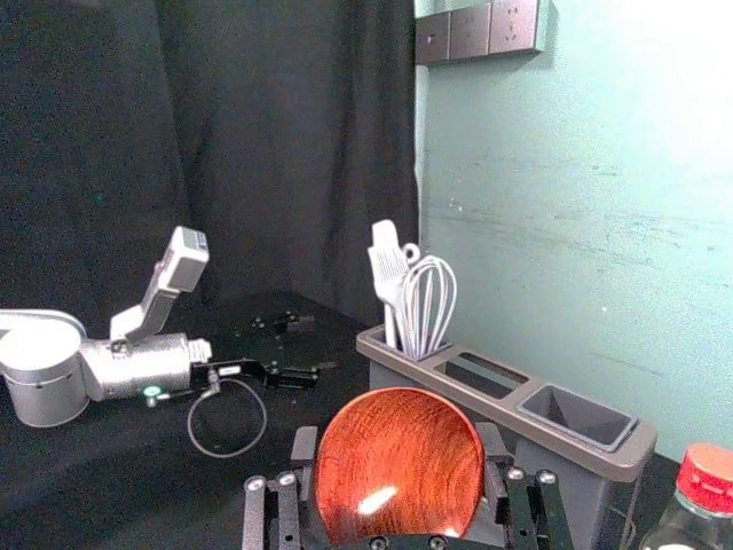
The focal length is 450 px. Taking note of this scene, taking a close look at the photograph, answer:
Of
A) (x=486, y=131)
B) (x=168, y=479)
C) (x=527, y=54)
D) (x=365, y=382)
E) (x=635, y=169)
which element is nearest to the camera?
(x=168, y=479)

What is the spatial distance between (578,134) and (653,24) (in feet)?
0.577

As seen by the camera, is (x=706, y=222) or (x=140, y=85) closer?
(x=706, y=222)

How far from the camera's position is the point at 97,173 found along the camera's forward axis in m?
0.721

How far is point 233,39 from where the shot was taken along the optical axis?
772 mm

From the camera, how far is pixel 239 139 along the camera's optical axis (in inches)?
32.80

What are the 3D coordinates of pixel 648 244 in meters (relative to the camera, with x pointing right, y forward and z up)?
(0.455, 0.719, 0.051)

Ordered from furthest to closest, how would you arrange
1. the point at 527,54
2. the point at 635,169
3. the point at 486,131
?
the point at 486,131 > the point at 527,54 > the point at 635,169

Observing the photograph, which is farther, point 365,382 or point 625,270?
point 625,270

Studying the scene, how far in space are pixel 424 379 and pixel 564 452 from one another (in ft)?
0.367

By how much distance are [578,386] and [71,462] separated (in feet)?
2.666

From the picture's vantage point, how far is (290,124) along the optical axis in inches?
34.22

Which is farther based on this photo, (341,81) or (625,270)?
(341,81)

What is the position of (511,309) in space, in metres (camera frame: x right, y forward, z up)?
(0.299, 0.926, -0.069)

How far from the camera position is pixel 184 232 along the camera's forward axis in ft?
1.249

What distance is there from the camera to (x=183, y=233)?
37.8 cm

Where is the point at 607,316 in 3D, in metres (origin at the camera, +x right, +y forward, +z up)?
(0.425, 0.788, -0.072)

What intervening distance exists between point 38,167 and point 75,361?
0.439 metres

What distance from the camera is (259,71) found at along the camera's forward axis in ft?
2.663

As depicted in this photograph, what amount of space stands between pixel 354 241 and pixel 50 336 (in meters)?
0.681

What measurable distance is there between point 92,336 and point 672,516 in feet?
2.745

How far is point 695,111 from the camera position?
0.637m

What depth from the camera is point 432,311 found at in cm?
108.2
